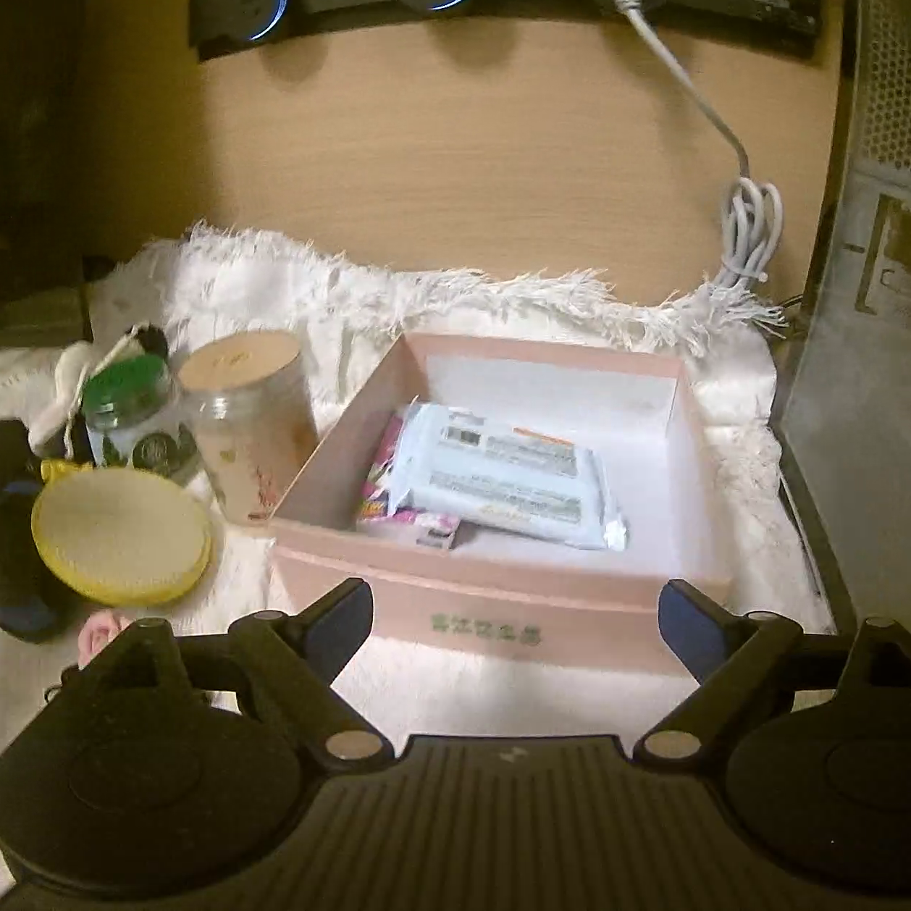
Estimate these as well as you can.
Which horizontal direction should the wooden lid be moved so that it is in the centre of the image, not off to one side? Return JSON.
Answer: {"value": "right"}
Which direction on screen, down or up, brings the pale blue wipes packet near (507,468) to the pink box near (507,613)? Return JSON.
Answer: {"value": "down"}
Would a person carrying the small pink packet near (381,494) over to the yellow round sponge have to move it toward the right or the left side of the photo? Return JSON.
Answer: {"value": "left"}
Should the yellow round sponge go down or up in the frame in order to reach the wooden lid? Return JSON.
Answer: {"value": "up"}
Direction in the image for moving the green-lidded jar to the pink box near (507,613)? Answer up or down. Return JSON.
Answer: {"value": "down"}
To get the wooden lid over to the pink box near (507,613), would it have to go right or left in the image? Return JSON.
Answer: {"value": "right"}
